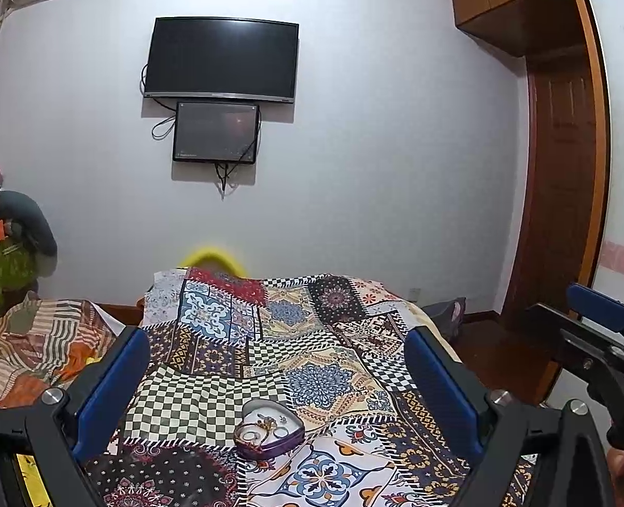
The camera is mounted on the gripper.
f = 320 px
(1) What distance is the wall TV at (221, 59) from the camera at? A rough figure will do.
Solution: I'd say 128 centimeters.
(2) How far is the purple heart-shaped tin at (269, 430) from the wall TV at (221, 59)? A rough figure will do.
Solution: The distance is about 151 centimeters.
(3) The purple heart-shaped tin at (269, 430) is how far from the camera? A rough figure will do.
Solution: That's 41 centimeters.
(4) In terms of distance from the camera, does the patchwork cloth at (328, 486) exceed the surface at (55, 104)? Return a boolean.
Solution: false
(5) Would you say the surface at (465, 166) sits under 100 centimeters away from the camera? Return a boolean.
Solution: false
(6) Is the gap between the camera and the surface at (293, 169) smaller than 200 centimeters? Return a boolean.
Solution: true
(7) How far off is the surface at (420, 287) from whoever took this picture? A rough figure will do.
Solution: About 198 centimeters.
